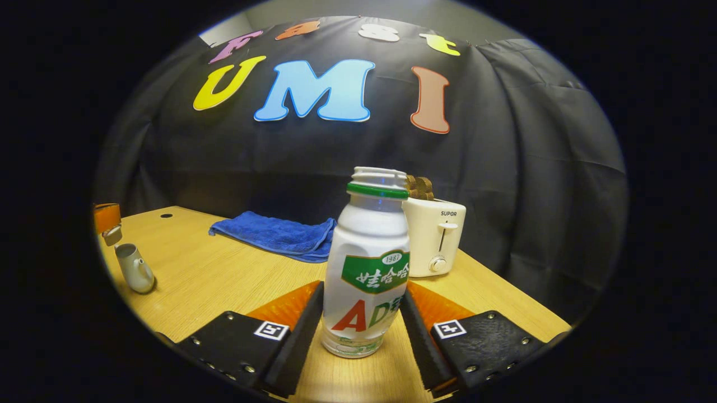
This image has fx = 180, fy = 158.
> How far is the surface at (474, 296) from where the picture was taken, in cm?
around 23.6 cm
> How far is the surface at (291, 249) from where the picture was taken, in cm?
around 34.6 cm
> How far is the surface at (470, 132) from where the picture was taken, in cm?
around 49.3 cm
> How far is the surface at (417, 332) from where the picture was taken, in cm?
around 7.2 cm
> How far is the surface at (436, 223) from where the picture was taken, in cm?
around 28.0 cm
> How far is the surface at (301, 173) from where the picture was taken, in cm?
around 46.3 cm
